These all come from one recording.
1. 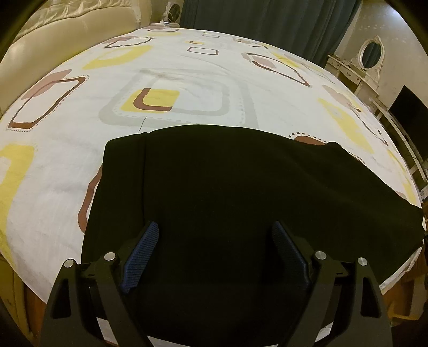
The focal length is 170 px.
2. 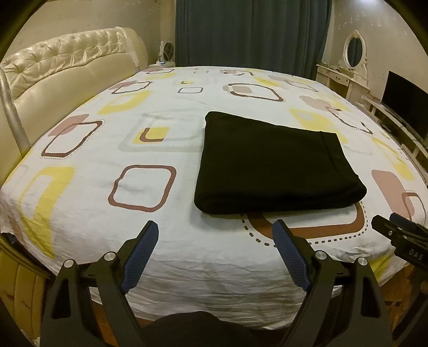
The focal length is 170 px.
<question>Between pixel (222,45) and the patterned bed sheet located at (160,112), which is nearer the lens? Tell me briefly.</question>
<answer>The patterned bed sheet located at (160,112), it seems.</answer>
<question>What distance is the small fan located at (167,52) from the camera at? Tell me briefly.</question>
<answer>About 1.950m from the camera.</answer>
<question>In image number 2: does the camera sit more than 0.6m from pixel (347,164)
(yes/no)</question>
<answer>No.</answer>
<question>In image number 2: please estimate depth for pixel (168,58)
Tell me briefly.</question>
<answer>Estimated at 2.006m.</answer>
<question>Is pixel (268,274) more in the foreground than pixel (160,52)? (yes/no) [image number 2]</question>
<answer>Yes.</answer>
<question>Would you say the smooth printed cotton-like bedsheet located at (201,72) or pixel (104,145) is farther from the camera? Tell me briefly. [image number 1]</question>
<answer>The smooth printed cotton-like bedsheet located at (201,72) is farther.</answer>
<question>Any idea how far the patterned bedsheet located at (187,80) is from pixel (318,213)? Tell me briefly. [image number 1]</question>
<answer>~0.314m</answer>
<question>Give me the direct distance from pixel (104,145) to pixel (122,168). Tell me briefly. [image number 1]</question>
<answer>It's about 0.063m.</answer>
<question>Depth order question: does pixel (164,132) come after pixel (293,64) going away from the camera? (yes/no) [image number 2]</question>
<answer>No.</answer>
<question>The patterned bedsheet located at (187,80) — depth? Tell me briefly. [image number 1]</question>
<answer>It's roughly 0.280m from the lens.</answer>
